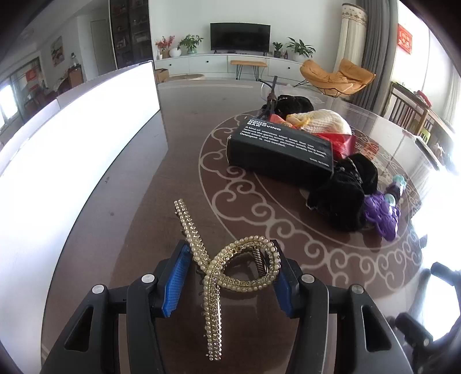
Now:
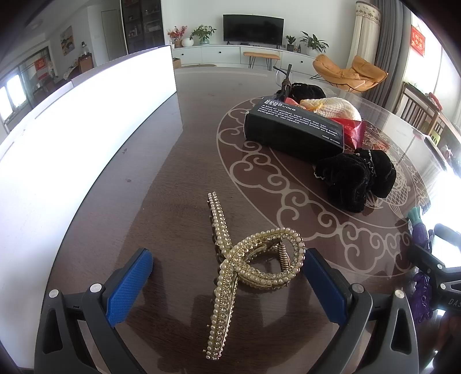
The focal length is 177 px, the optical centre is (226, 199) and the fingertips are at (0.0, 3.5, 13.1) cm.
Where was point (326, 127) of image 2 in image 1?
[314, 148]
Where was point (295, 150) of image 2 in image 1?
[281, 175]
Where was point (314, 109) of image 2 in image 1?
[301, 125]
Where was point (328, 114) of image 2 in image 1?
[316, 129]
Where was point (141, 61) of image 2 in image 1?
[125, 78]
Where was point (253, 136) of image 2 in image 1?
[236, 161]
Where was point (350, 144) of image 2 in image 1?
[338, 159]
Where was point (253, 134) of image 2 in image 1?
[236, 158]
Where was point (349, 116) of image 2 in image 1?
[338, 129]
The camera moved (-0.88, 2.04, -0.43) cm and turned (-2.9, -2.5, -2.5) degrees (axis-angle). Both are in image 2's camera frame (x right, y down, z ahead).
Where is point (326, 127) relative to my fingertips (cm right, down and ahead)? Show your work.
Match in image 1: (314, 148)
Lens distortion: too large to triangulate
Depth by eye ≈ 15.1 cm
Right of the camera ≈ 10.4 cm
Down from the camera ≈ -7.4 cm
From the fingertips = (right, down, depth) - fingertips = (10.4, -7.4, 15.1) - (0.0, 3.5, 13.1) = (10.4, -10.9, 2.0) cm
Between the fingers? no
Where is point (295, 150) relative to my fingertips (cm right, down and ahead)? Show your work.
Match in image 1: (281, 175)
Lens distortion: too large to triangulate
Depth by eye ≈ 16.3 cm
Right of the camera ≈ 6.9 cm
Down from the camera ≈ -4.9 cm
From the fingertips = (right, down, depth) - fingertips = (6.9, -4.9, 16.3) - (0.0, 3.5, 13.1) = (6.9, -8.4, 3.2) cm
Between the fingers? no
